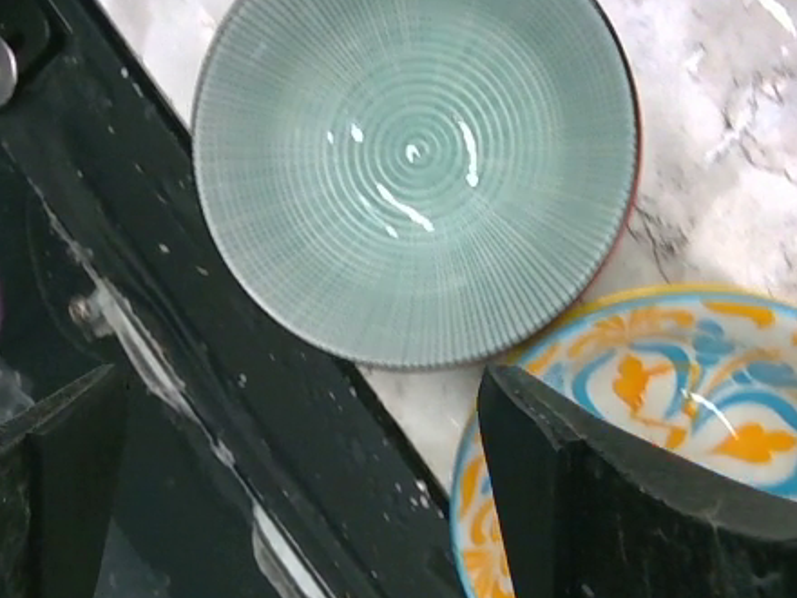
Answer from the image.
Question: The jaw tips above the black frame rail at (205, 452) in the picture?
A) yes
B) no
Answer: A

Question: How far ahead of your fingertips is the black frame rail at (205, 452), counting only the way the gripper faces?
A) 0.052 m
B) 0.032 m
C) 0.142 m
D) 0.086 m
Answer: A

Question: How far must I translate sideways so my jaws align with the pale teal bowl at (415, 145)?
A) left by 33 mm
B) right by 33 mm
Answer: B

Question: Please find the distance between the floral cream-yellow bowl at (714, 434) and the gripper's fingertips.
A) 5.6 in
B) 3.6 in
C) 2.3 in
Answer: A

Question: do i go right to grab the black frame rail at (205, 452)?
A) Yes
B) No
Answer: B

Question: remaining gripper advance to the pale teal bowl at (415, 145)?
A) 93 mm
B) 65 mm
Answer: A

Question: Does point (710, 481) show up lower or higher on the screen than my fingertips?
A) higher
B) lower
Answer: B

